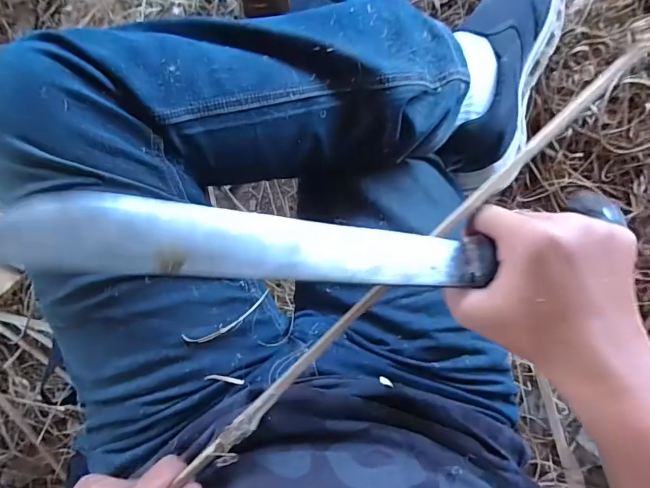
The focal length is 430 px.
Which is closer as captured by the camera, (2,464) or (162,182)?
(162,182)

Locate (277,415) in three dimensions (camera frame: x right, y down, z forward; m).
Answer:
(-0.032, 0.114, 0.283)

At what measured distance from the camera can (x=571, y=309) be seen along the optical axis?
241mm

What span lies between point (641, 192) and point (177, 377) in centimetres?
55.4

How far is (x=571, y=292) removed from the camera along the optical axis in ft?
0.790

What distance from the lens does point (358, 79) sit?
0.366 metres

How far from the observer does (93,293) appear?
0.298 metres

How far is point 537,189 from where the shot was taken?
56.6 cm

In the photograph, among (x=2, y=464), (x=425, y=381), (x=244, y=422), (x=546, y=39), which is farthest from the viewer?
(x=2, y=464)

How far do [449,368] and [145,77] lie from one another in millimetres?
331

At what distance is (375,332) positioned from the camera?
0.384 meters

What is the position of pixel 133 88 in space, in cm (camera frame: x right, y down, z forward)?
(-13.7, -11.1, 29.4)

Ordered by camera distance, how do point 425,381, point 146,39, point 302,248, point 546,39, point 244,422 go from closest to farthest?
point 302,248 → point 244,422 → point 146,39 → point 425,381 → point 546,39

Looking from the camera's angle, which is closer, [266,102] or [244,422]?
[244,422]

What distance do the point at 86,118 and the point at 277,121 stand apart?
145 mm

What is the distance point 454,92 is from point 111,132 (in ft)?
0.934

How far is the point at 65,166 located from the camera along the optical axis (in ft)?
0.920

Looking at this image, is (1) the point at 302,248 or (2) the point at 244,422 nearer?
(1) the point at 302,248

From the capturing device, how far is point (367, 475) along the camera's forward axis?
0.856 feet

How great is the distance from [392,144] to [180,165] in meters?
0.183

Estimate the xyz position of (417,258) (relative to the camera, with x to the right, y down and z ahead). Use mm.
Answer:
(53, 8, 259)

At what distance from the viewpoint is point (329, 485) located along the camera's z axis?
0.829ft

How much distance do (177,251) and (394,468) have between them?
185mm
